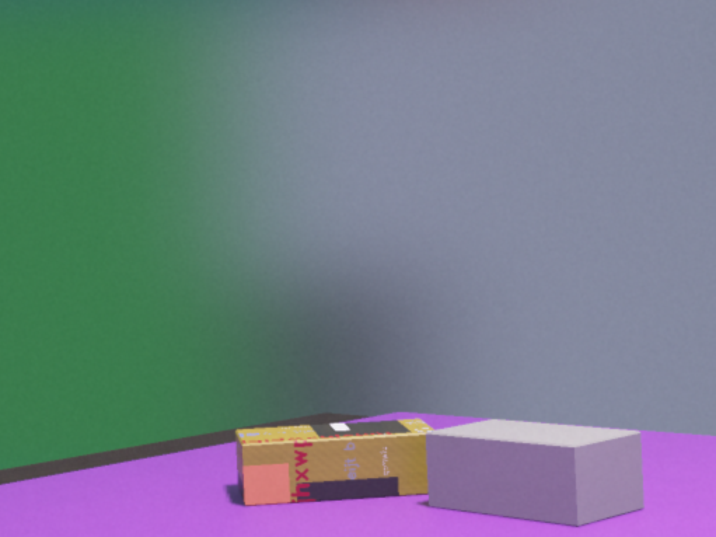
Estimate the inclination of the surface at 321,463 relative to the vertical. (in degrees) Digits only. 0
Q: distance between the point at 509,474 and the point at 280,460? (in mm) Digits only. 110
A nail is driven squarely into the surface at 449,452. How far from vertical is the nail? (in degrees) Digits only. 90
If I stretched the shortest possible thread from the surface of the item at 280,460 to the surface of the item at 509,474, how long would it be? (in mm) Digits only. 17
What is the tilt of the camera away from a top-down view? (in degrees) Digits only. 87
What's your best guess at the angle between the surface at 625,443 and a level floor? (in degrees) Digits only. 89
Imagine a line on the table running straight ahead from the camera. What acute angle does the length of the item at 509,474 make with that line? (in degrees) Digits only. 45
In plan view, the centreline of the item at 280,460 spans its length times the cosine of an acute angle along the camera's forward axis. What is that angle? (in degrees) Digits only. 82
